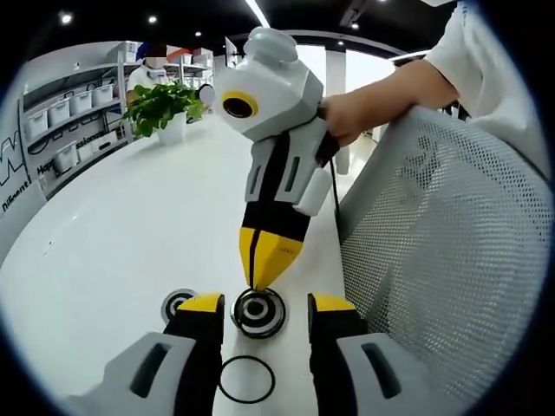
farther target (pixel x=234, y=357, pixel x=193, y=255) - Pixel x=193, y=255
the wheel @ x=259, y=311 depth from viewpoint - 13 cm
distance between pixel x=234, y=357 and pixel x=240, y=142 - 59 cm
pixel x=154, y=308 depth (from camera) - 14 cm
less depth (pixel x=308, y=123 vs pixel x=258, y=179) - Pixel x=308, y=123
